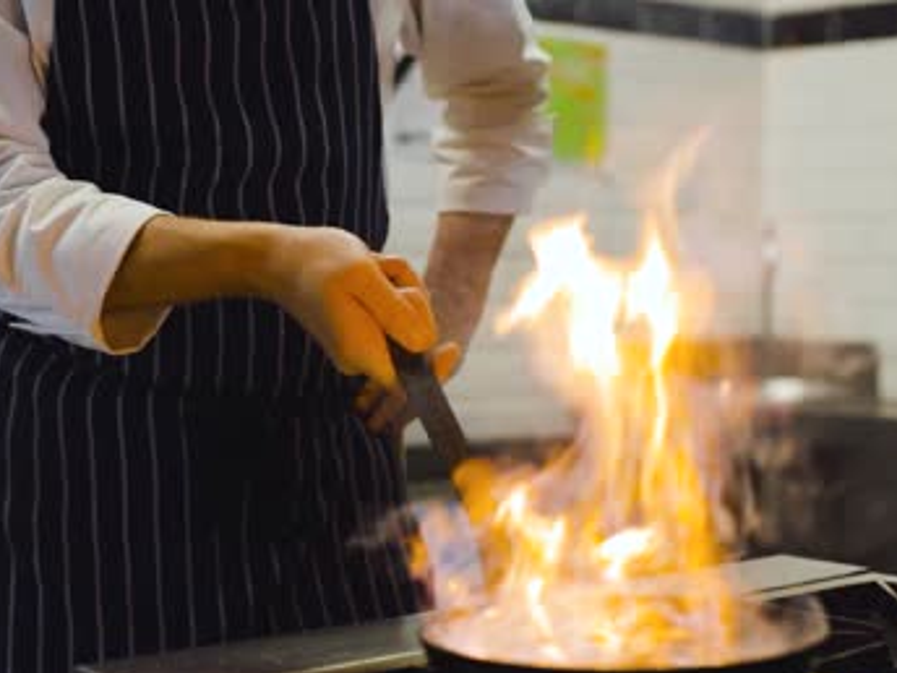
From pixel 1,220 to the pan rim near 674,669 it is 0.7 m.
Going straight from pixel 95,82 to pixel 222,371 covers 0.3 m.
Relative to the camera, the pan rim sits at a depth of 1.8 m.
